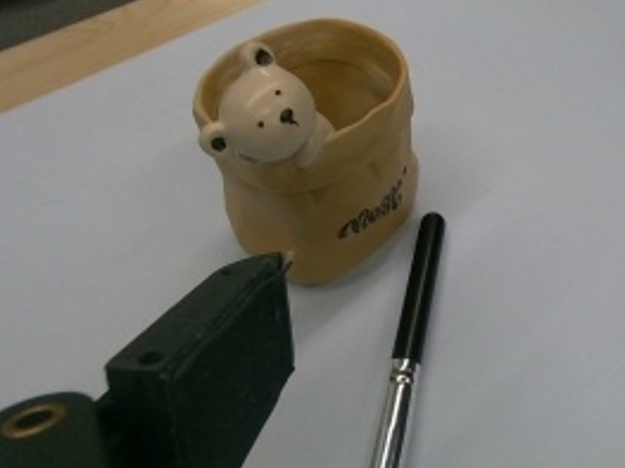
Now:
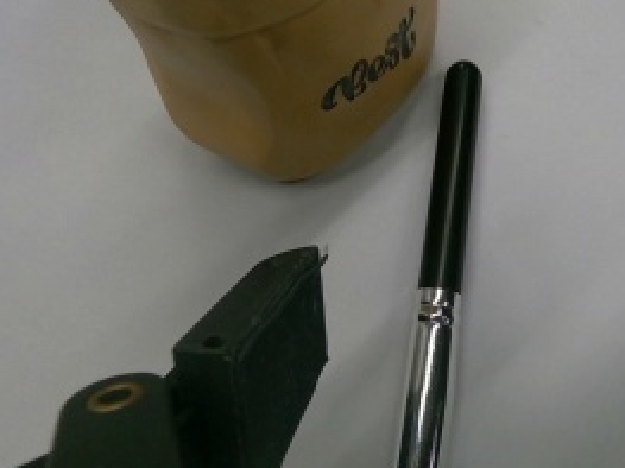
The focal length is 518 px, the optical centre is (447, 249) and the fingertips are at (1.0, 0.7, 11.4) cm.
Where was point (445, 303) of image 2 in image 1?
[409, 369]
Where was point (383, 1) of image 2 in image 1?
[382, 177]
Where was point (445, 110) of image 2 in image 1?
[419, 243]
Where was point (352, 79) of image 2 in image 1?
[359, 220]
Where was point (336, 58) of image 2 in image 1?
[350, 208]
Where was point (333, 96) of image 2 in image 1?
[346, 230]
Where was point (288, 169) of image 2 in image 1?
[309, 275]
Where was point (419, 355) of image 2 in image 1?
[388, 403]
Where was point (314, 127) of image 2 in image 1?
[331, 248]
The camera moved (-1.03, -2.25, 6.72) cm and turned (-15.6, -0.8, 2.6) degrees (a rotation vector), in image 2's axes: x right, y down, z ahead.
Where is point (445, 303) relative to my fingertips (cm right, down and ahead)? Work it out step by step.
Match in image 1: (409, 369)
Lens distortion: small
Corrected for the turn = (409, 369) rotated by (15.6, 0.8, -2.6) degrees = (419, 227)
Shift in y = 227 - 303 = -76 px
Pixels from centre = 227 - 249 = -22 px
Depth = (focal length * move down - pixels from centre * move ahead) / shift = (518 * (-2.25) - (-22) * 6.72) / (-76) = (-1165.5 - (-147.84)) / (-76) = -1017.66 / (-76) = 13.4 cm
Right of the camera = (x - centre x) * depth / focal length = (445 - 447) * 13.4 / 518 = -0.1 cm
Down from the camera = (y - centre y) * depth / focal length = (303 - 249) * 13.4 / 518 = 1.4 cm
From the fingertips = (right, down, depth) - fingertips = (-0.1, 1.4, 13.4) - (1.0, 0.7, 11.4) = (-1.1, 0.7, 2.0) cm
Would the fingertips close on that exact spot? no
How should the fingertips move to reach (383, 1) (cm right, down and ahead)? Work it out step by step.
Match in image 1: (382, 177)
Lens distortion: small
Corrected for the turn = (382, 177) rotated by (15.6, 0.8, -2.6) degrees = (378, 27)
Shift in y = 27 - 1 = 26 px
Pixels from centre = 27 - 249 = -222 px
Depth = (focal length * move down - pixels from centre * move ahead) / shift = (518 * (-2.25) - (-222) * 6.72) / 26 = (-1165.5 - (-1491.84)) / 26 = 326.34 / 26 = 12.6 cm
Right of the camera = (x - centre x) * depth / focal length = (383 - 447) * 12.6 / 518 = -1.6 cm
Down from the camera = (y - centre y) * depth / focal length = (1 - 249) * 12.6 / 518 = -6.0 cm
From the fingertips = (right, down, depth) - fingertips = (-1.6, -6.0, 12.6) - (1.0, 0.7, 11.4) = (-2.6, -6.7, 1.2) cm
Would the fingertips close on that exact spot? no
